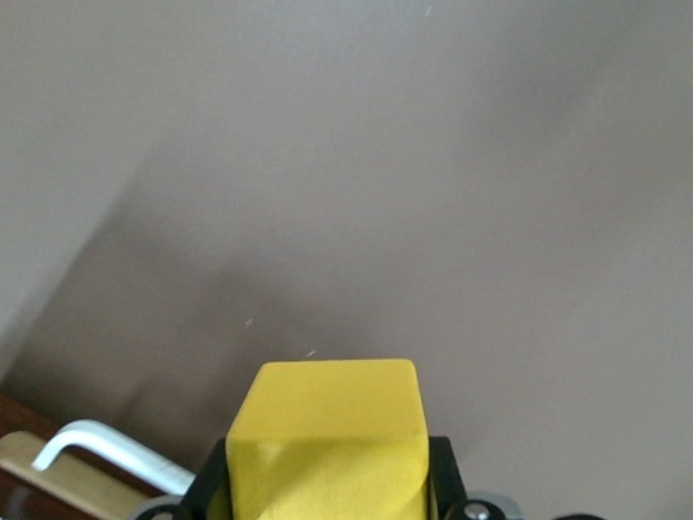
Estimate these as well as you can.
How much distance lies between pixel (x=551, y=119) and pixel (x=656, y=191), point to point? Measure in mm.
~106 mm.
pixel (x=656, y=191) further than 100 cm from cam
No.
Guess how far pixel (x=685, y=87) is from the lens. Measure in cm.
~40.1 cm.
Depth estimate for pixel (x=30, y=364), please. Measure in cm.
~43.4 cm.
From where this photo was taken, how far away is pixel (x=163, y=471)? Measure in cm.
~30.4 cm.
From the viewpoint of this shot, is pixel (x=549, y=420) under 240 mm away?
No.
